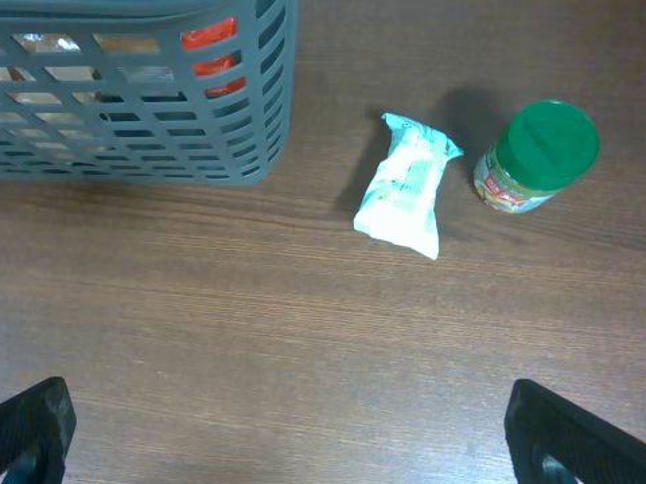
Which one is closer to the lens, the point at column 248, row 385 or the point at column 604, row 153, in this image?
the point at column 248, row 385

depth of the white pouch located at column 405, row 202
about 37.3 centimetres

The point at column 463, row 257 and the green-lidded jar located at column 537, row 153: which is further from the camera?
the point at column 463, row 257

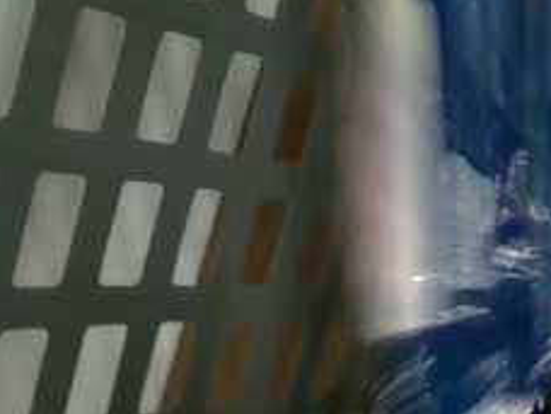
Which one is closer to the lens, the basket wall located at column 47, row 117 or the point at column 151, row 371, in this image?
the basket wall located at column 47, row 117

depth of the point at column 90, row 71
about 16.5 centimetres

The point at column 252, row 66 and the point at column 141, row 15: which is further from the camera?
the point at column 252, row 66

